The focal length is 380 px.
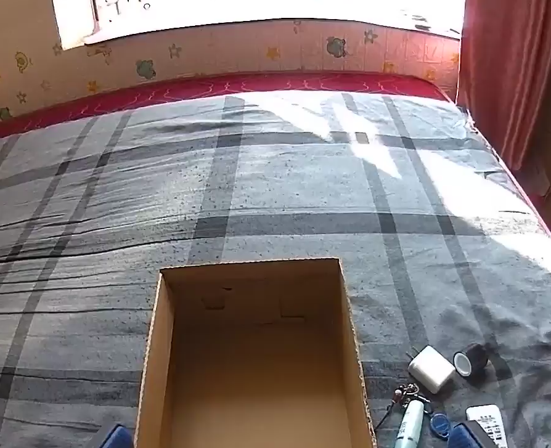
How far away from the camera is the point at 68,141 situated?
95.2 cm

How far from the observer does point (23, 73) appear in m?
1.253

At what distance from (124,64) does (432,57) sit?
1.162 m

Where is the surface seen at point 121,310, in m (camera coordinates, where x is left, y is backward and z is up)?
(0.238, -0.540, -0.123)

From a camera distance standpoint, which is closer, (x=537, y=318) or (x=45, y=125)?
(x=537, y=318)

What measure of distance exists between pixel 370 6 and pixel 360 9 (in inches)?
5.82

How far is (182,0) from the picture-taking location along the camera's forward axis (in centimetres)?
163.7

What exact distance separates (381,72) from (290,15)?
408 millimetres

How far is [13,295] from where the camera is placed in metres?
0.571

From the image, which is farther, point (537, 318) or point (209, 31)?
point (209, 31)

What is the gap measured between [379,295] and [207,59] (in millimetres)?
1152

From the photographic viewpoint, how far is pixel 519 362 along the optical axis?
43.3 cm

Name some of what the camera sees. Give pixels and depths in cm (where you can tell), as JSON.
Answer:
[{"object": "white remote", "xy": [492, 424]}, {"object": "larger white charger", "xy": [431, 370], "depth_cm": 42.6}, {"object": "teal tube", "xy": [408, 436], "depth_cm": 36.1}]

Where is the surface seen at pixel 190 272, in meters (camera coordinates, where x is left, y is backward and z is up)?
(0.102, -0.448, -0.056)

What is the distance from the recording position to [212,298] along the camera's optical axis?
0.478 m

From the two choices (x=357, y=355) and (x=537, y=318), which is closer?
(x=357, y=355)

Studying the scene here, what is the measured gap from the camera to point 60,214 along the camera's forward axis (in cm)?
73.7

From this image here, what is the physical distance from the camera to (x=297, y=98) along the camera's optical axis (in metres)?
1.026
